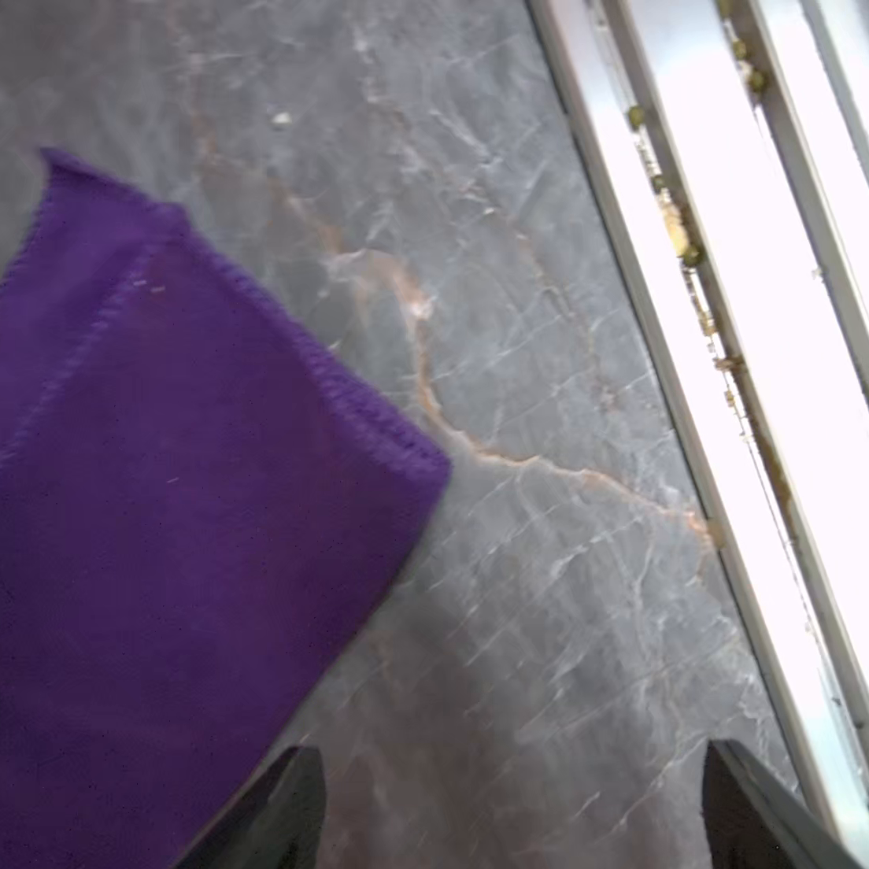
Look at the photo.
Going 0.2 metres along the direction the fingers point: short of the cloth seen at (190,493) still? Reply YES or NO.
NO.
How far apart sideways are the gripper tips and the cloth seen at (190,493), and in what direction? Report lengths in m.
0.098 to the left
